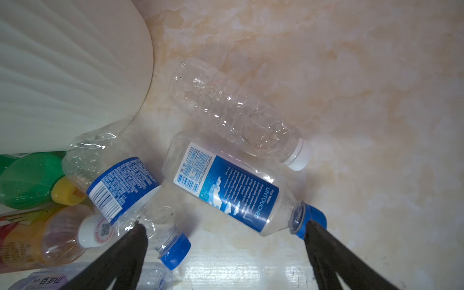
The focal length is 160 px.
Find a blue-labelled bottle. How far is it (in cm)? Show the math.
Location: (100, 164)
Endpoints: (77, 137), (183, 258)
Span in the image = sqrt((183 - 77)^2 + (258 - 137)^2) = 161 px
Actual span: about 16.2 cm
Depth = focal length * actual span / span in the image = 160 * 16.2 / 161 = 16.1 cm
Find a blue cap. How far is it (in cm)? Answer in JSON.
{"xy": [171, 259], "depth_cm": 16.5}
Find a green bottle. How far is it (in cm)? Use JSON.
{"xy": [34, 183], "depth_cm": 17.9}
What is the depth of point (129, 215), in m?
0.154
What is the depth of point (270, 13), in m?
0.208
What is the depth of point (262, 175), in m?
0.146
